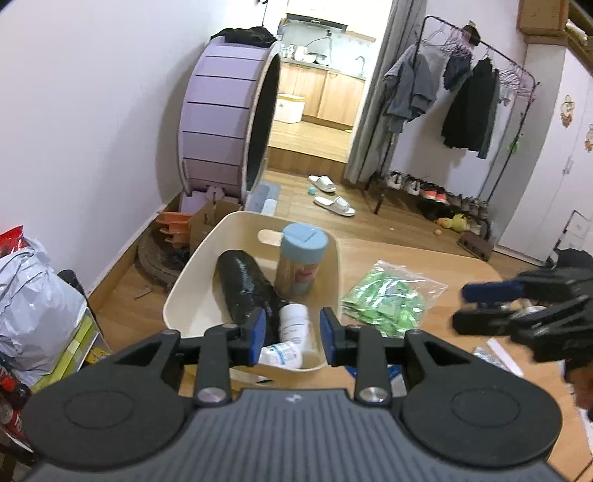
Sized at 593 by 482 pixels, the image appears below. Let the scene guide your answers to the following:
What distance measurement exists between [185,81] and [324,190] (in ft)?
3.77

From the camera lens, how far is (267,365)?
17.5 centimetres

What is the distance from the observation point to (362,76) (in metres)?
2.77

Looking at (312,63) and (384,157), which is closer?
(384,157)

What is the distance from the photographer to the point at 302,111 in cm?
309.0

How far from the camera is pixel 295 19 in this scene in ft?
8.48

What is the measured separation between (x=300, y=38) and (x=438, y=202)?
9.209ft

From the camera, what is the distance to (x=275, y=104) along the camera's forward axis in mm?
1465

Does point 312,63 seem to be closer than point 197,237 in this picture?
No

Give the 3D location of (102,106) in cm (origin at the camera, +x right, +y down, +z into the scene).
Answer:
(-53.8, -40.3, 56.2)

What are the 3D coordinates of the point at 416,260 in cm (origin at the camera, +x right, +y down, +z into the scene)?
(21.8, 2.0, 45.5)

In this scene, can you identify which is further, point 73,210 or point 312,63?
point 312,63

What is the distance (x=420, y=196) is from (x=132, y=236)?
1.79 m

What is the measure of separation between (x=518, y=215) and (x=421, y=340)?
2.20m

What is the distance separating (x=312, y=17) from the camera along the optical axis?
253.7cm

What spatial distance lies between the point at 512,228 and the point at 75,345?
247.9 cm

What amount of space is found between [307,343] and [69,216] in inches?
28.21

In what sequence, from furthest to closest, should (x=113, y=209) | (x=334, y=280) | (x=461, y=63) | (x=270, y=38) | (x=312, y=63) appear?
1. (x=312, y=63)
2. (x=461, y=63)
3. (x=270, y=38)
4. (x=113, y=209)
5. (x=334, y=280)

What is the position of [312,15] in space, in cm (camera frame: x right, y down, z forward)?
(24.1, -293.1, 253.6)

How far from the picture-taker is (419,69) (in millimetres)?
1314

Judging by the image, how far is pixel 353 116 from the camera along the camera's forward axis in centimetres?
303.2

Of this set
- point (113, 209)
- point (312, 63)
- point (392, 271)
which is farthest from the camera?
point (312, 63)

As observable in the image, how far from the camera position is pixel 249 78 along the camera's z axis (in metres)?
0.84
